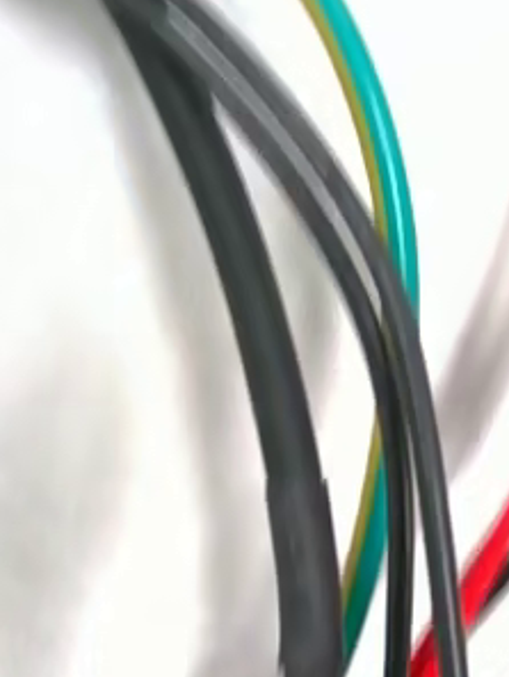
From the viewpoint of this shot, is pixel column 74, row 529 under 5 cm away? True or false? false
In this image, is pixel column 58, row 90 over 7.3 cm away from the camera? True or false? true
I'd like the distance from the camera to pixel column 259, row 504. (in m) 0.101
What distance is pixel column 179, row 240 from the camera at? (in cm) 9.7
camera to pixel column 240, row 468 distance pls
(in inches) 3.9
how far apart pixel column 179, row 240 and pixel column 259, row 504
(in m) 0.030
